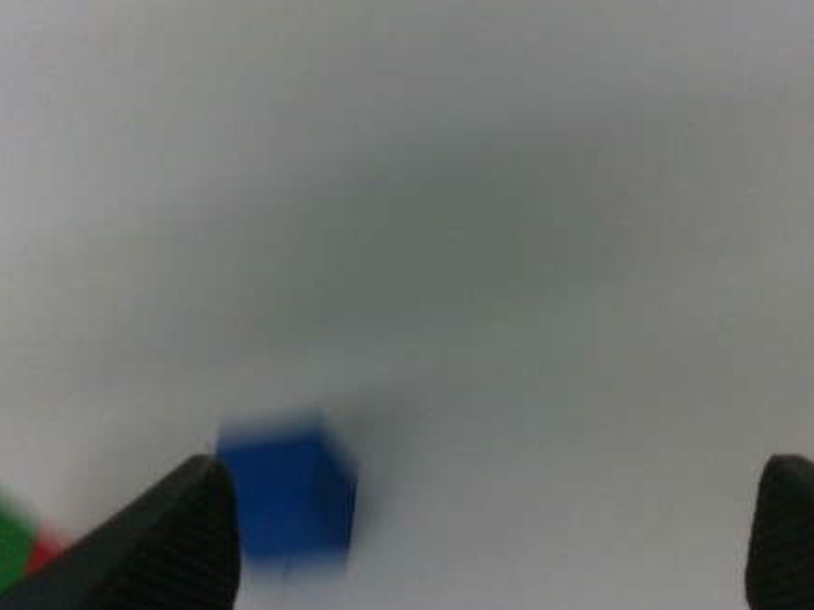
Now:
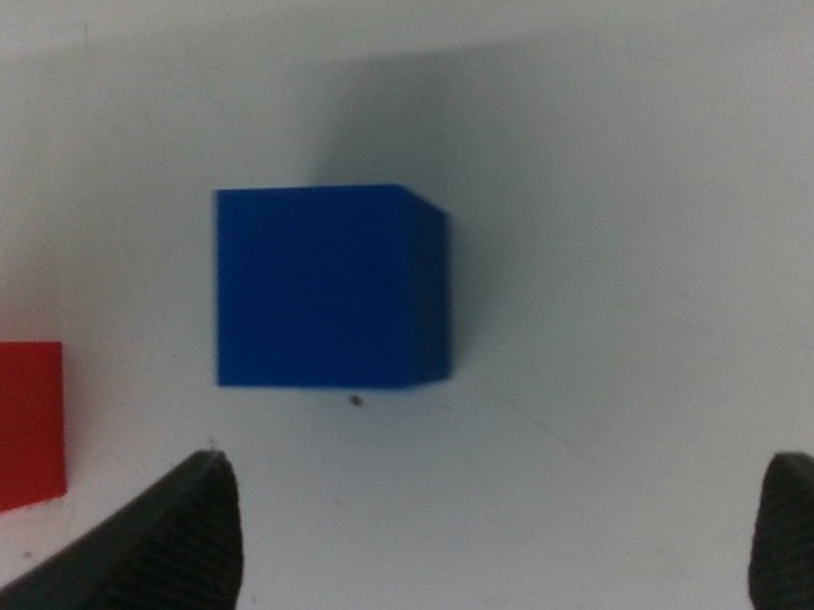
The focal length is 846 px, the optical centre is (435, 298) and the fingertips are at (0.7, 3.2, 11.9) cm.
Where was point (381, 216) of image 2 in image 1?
[306, 457]
